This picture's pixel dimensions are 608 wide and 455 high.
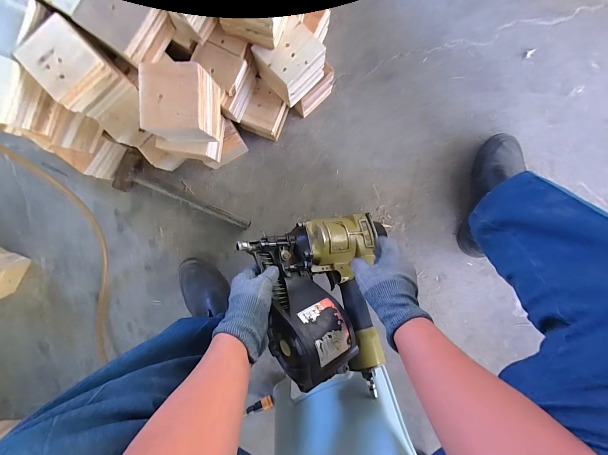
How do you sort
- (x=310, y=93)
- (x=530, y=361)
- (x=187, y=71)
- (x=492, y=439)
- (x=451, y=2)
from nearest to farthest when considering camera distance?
1. (x=492, y=439)
2. (x=530, y=361)
3. (x=187, y=71)
4. (x=310, y=93)
5. (x=451, y=2)

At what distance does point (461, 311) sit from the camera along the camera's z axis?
673 millimetres

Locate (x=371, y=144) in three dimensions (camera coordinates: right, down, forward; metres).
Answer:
(0.156, -0.192, 0.666)

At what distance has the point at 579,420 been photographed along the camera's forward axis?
26.4 centimetres

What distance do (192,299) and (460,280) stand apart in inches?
24.22

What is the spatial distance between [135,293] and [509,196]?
0.827 metres

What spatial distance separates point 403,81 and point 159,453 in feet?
2.494

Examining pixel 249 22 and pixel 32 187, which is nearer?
pixel 249 22

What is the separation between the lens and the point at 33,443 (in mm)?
249

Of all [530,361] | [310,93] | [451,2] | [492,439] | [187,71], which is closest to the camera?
[492,439]

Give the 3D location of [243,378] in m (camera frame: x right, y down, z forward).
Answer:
(-0.075, 0.187, 0.356)

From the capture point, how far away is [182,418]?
273 mm

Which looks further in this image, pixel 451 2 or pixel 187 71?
pixel 451 2

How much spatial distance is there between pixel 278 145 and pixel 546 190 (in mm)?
516

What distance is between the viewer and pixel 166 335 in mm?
473

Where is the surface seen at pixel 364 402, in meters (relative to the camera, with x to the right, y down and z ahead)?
(0.108, 0.313, 0.514)

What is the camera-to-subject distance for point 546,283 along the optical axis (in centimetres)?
38.0

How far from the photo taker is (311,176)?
68.1 cm

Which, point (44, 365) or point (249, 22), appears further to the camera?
point (44, 365)

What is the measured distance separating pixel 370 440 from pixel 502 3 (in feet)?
3.001

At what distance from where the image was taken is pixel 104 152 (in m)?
0.630

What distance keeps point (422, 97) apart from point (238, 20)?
0.429 m

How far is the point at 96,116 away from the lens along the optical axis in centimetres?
48.9
